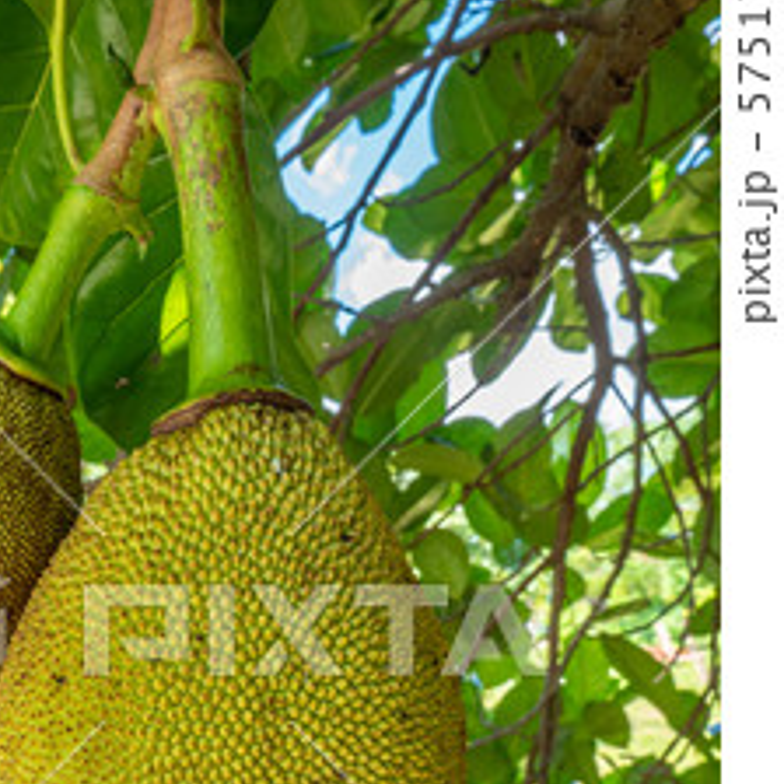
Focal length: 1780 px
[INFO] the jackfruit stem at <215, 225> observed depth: 83.2 cm
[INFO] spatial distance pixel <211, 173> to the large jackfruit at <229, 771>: 28.0 cm
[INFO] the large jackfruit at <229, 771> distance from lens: 78.0 cm
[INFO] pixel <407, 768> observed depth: 80.7 cm
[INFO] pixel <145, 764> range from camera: 78.9 cm
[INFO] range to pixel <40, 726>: 82.3 cm
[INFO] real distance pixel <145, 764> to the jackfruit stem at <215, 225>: 25.4 cm
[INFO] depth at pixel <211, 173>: 83.1 cm
